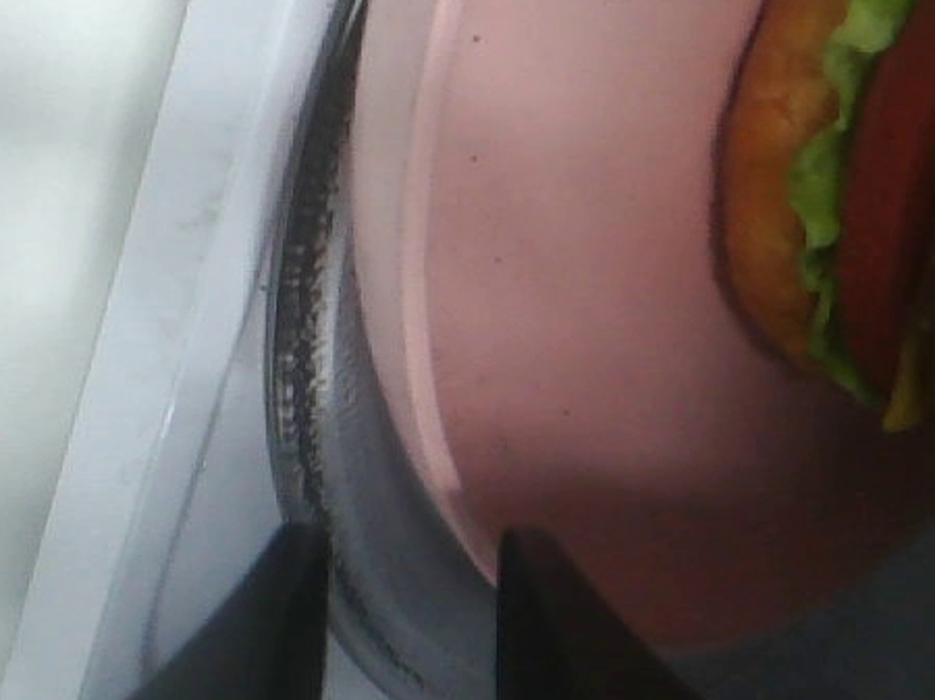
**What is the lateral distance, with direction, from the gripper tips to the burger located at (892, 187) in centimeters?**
Right: 6.8 centimetres

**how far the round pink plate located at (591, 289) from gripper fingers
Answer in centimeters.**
7.4 centimetres

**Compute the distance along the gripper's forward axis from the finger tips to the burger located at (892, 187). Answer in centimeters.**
4.5 centimetres

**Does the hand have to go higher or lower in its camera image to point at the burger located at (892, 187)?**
Up

